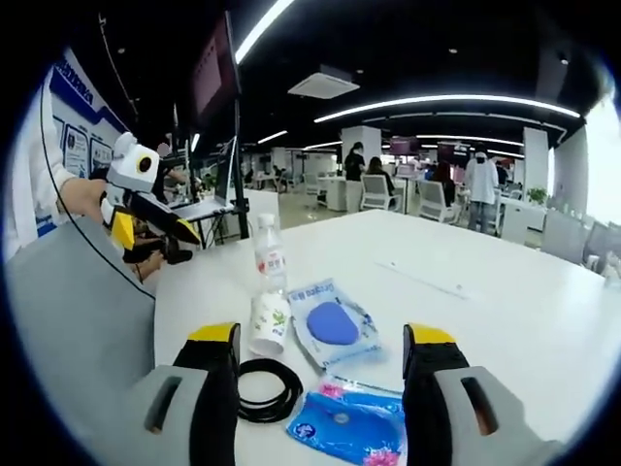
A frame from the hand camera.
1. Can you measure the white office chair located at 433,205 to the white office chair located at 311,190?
Around 3.477 meters
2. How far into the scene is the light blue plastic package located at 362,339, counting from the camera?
Around 0.290 meters
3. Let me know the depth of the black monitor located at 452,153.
Around 2.612 meters
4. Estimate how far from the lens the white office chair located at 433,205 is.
Around 2.431 meters
